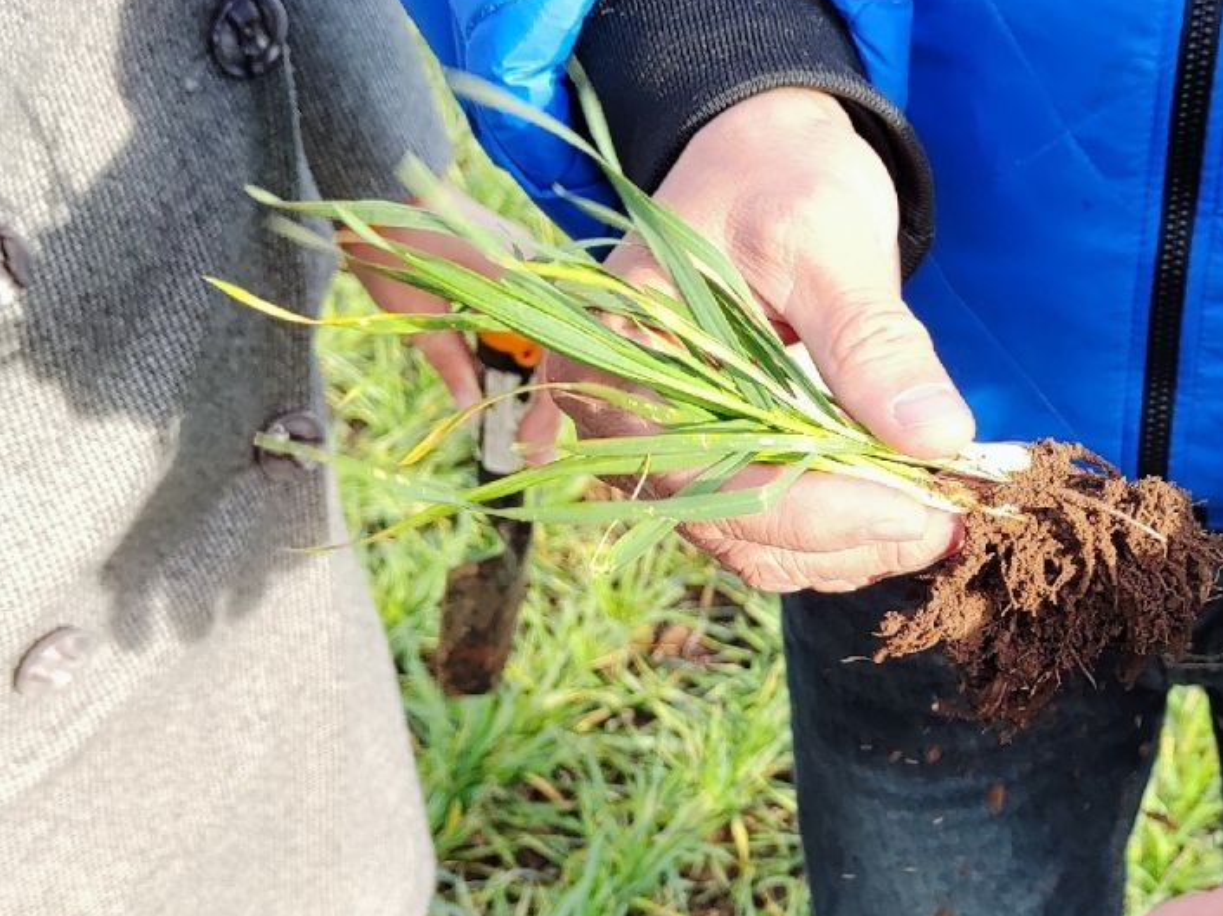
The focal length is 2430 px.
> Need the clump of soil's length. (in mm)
Approximately 90 millimeters.
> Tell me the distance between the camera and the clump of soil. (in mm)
Approximately 622 millimeters.
